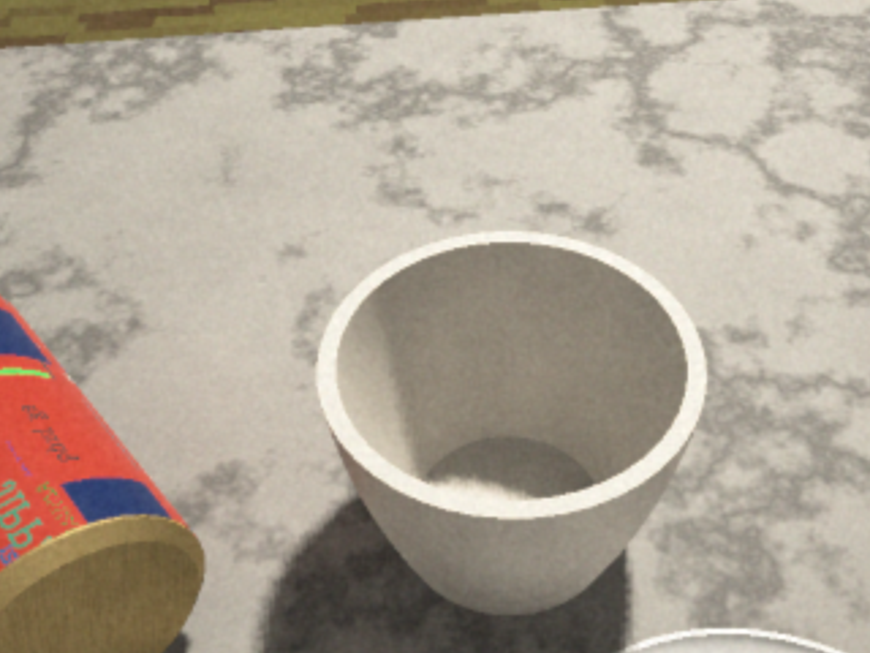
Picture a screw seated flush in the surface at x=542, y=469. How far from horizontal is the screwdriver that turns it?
90 deg

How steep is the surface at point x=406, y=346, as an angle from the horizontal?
80 deg

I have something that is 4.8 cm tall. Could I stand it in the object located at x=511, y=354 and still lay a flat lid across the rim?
yes

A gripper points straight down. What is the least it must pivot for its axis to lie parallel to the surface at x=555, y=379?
14 deg

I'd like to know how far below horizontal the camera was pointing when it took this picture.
45 deg

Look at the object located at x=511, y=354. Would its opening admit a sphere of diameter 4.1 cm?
yes

